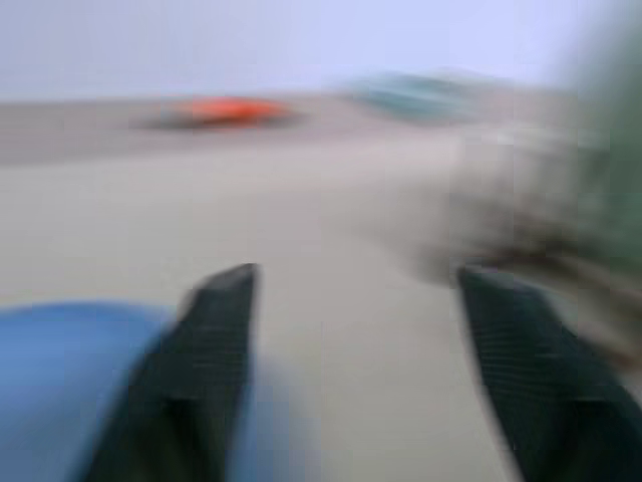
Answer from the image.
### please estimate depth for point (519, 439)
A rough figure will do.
7 centimetres

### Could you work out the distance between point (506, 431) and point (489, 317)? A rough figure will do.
2 centimetres

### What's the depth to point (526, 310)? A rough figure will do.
7 centimetres

